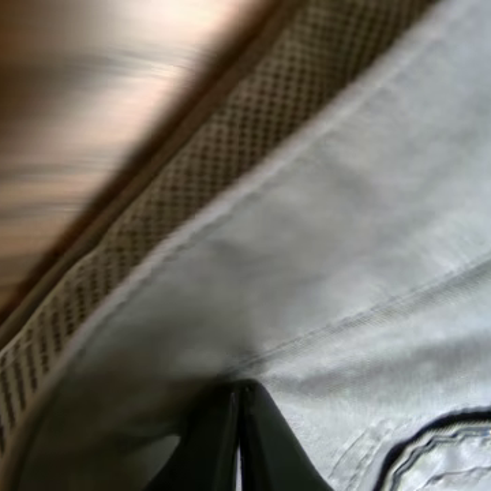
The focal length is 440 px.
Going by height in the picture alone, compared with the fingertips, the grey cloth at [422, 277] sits higher.
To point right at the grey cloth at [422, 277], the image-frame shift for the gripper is up.
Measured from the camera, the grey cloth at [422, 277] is 11.0 cm away.
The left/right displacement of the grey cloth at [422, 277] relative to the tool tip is 4.6 cm right.
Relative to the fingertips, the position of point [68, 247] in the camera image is higher.
